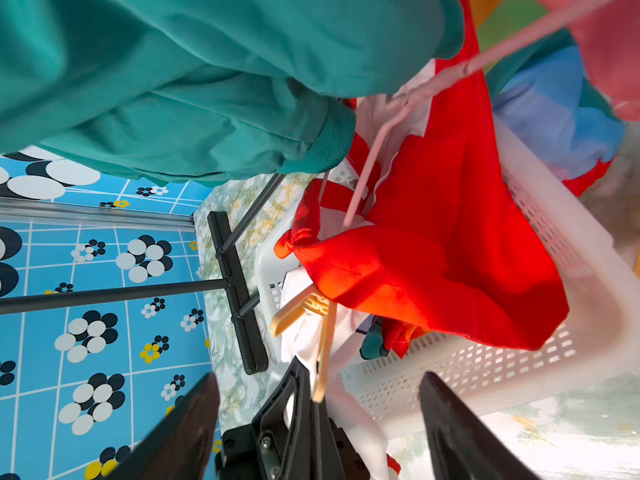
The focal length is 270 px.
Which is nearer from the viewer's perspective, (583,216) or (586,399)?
(583,216)

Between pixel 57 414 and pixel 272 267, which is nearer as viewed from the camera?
pixel 272 267

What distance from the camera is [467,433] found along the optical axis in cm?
6.7

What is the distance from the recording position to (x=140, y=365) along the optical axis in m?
0.695

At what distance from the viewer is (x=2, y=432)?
512 mm

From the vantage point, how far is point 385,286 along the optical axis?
14.2cm

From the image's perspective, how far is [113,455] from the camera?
60.2 cm

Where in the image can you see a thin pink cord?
(370, 166)

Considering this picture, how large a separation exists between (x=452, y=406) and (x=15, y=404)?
0.847 metres

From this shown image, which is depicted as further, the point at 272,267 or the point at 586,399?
the point at 272,267

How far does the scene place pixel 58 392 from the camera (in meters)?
0.580

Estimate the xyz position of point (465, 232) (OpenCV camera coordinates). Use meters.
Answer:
(0.118, -0.006, 0.221)

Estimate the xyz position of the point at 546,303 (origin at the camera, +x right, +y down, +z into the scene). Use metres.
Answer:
(0.163, 0.043, 0.200)

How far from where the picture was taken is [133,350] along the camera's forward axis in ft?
2.289

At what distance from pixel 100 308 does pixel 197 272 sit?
27.3 centimetres

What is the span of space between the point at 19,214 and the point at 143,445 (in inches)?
36.09

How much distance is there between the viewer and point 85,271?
69.5cm

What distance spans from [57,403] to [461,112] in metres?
0.880
